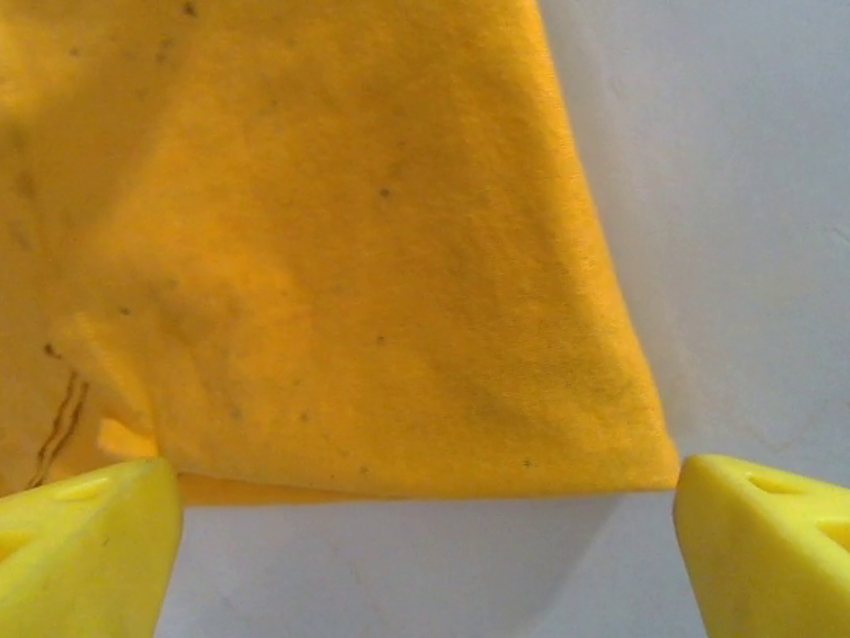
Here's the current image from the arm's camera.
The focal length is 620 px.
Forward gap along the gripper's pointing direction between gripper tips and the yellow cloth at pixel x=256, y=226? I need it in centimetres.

10.5 centimetres

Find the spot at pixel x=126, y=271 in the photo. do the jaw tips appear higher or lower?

lower

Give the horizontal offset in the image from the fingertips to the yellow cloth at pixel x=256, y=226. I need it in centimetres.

left: 5.1 centimetres

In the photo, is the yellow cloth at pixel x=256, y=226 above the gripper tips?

yes

